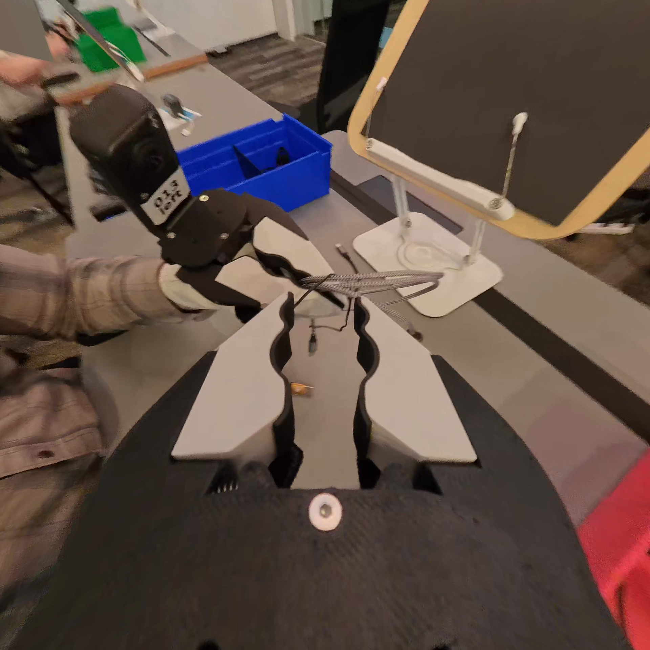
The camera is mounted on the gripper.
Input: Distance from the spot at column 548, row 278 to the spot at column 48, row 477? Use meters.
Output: They're about 0.705m apart.
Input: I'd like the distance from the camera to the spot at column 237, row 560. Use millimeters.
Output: I'd say 44mm.
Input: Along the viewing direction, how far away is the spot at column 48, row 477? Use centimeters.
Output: Somewhere near 28.0cm.
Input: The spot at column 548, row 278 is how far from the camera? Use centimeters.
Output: I'd say 44.2cm.
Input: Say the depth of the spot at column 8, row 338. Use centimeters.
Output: The spot at column 8, row 338 sits about 145.6cm away.
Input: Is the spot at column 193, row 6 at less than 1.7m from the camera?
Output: no
